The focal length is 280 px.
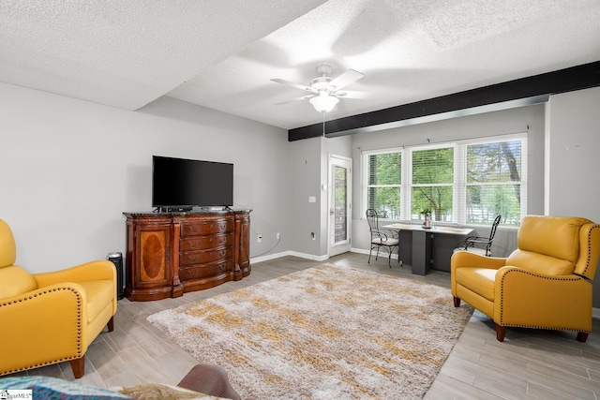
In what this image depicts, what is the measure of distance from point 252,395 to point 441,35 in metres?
3.18

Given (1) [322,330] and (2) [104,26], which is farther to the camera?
(1) [322,330]

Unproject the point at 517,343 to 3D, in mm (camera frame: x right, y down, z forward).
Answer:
(1912, 1258, 2475)

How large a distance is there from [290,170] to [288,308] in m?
3.46

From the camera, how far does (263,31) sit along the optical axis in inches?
79.2

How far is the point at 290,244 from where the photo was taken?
606cm

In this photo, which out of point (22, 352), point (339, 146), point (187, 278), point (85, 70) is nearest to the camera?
point (22, 352)

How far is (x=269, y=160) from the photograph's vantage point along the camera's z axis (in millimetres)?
5637

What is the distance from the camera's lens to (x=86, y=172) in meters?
3.44

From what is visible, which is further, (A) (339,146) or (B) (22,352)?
(A) (339,146)

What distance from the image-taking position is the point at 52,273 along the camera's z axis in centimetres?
252

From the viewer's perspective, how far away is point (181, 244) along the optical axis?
368cm

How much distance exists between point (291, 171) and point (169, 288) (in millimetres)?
3405

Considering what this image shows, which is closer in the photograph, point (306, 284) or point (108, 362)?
point (108, 362)

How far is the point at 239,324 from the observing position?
108 inches

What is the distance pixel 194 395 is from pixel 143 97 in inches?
137

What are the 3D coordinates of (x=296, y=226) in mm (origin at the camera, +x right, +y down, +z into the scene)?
(-70, 558, 6000)

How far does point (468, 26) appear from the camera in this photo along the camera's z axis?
2.36m

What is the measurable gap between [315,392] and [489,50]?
3340 millimetres

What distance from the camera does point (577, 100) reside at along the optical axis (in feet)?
10.3

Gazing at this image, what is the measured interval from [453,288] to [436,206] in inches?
99.7

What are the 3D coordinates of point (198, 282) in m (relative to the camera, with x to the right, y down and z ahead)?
(-1.37, 1.11, 3.80)

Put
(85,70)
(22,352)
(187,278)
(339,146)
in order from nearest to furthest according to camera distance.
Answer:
1. (22,352)
2. (85,70)
3. (187,278)
4. (339,146)
